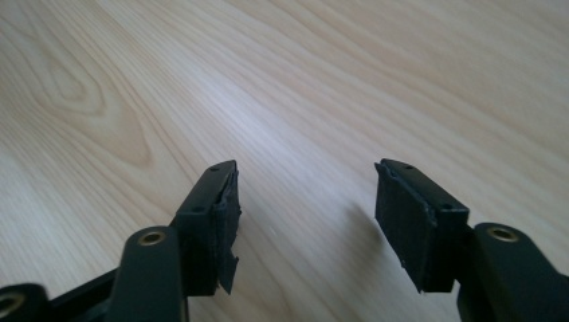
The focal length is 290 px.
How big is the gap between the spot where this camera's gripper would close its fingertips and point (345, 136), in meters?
0.033

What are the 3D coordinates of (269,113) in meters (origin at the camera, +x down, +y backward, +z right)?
(-0.022, -0.137, -0.007)

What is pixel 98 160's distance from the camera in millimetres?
120

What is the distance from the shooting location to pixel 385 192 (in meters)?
0.088

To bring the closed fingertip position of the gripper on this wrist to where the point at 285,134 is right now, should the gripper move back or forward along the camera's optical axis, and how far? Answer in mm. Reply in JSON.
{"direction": "forward", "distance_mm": 20}

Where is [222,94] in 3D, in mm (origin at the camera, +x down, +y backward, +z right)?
(-32, -141, -30)

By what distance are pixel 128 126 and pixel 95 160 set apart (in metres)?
0.020

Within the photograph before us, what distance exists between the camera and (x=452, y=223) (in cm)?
6.5

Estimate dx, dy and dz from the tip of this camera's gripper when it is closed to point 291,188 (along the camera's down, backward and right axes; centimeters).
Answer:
(0.5, -0.6, -0.6)

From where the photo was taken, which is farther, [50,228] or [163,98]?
[163,98]

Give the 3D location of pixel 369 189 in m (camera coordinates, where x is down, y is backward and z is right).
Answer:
(0.012, -0.121, 0.035)

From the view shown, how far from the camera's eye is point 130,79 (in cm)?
14.3

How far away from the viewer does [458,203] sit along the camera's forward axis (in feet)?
0.219

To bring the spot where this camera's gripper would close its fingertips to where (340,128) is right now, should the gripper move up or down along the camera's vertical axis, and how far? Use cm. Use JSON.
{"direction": "up", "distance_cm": 2.2}

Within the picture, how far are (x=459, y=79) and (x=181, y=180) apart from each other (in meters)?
0.149

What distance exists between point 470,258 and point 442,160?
0.251 ft

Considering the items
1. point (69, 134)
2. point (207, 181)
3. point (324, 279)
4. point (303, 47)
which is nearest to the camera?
point (207, 181)

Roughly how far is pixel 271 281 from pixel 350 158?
6.0 centimetres

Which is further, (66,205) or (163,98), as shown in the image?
(163,98)

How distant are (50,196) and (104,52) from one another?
0.267ft

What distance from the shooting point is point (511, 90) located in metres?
0.153

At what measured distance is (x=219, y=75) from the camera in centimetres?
14.8

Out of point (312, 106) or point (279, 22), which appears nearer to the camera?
point (312, 106)

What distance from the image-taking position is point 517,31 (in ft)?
0.586

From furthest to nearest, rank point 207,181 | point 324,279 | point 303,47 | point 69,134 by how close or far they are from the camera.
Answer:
point 303,47
point 69,134
point 324,279
point 207,181

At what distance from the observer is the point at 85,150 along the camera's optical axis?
12.2 cm
